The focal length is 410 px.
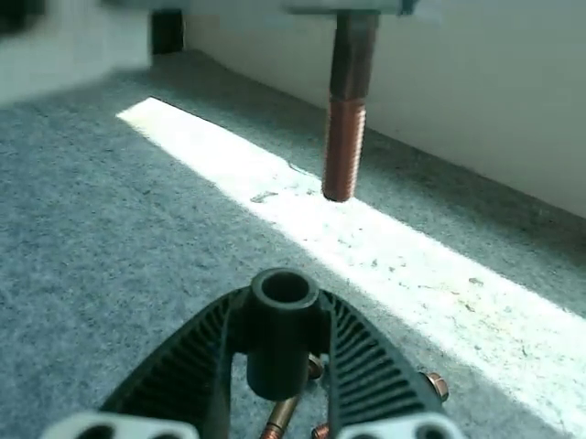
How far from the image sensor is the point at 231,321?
11.0 centimetres

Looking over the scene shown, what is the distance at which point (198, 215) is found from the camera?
33.8 centimetres

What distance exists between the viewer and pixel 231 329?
10.8 cm

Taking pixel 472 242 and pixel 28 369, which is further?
pixel 472 242

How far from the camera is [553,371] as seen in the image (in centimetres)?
25.2

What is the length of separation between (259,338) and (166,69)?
60.1 cm

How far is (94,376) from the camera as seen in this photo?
0.216m

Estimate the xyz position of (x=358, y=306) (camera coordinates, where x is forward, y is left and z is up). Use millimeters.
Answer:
(276, -37, -58)

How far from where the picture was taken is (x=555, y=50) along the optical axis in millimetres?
370

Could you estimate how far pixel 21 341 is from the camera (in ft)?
0.746

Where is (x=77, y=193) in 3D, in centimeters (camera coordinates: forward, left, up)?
(34.4, 18.7, 2.2)

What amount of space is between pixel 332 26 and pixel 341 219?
281 millimetres

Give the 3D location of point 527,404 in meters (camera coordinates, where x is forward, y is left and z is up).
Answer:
(0.232, -0.126, -0.104)

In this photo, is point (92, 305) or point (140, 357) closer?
point (140, 357)

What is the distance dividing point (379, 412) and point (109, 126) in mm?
454

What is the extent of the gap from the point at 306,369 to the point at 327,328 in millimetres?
19

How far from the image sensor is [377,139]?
1.642ft

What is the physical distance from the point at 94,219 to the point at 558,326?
1.133 feet

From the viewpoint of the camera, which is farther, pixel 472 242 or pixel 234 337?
pixel 472 242

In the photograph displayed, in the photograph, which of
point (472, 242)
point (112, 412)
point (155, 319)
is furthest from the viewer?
point (472, 242)

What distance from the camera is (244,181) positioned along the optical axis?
15.27 inches

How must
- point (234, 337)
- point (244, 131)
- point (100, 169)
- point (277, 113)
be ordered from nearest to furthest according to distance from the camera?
1. point (234, 337)
2. point (100, 169)
3. point (244, 131)
4. point (277, 113)
